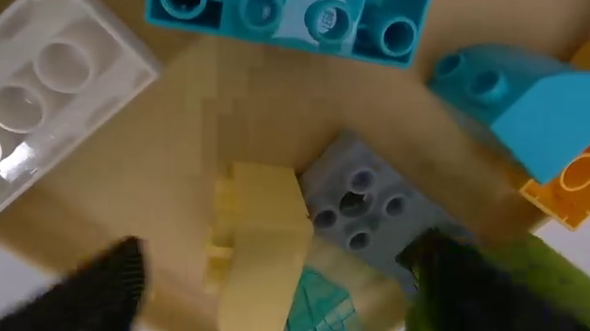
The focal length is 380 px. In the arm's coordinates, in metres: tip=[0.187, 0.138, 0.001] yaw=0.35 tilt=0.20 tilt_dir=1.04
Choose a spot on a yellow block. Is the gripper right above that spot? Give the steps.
Yellow block: pixel (262, 230)
Spot straight below the gripper: (285, 238)
Error right in the image: about -0.005 m
Error up in the image: about 0.003 m
Image right, in the arm's axes = (cos(yaw), sin(yaw)) = (cos(0.35), sin(0.35)) = (0.939, 0.343)
Image up, in the arm's axes = (-sin(yaw), cos(yaw)) = (-0.343, 0.939)
Move = error right * image right + error up * image up = -0.005 * (0.939, 0.343) + 0.003 * (-0.343, 0.939) = (-0.006, 0.001) m
Goal = tip + move = (0.187, 0.138) + (-0.006, 0.001) = (0.181, 0.139) m
Distance to move = sqrt((-0.006)^2 + 0.001^2) = 0.006 m
Lined up (within 0.02 m)? 0.006 < 0.02, so yes
